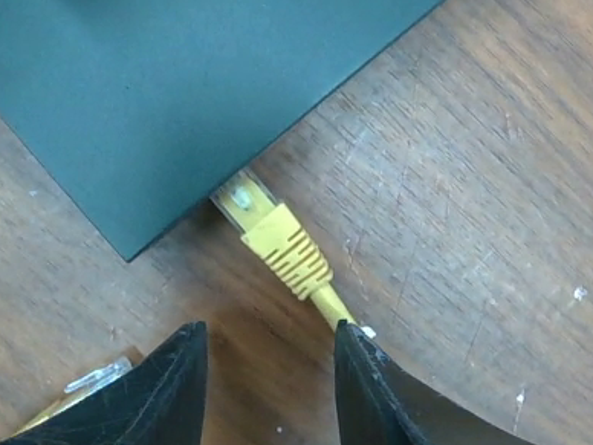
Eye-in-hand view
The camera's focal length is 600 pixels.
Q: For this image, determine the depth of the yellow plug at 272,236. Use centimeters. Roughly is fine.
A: ~14 centimeters.
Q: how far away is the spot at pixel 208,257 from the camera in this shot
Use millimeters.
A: ~158 millimeters.
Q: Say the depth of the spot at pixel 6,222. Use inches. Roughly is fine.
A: ~6 inches.
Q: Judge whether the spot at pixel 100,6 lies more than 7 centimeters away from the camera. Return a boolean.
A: True
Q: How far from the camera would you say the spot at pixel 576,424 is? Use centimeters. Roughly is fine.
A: ~17 centimeters.
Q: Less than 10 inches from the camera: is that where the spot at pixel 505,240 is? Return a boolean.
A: True
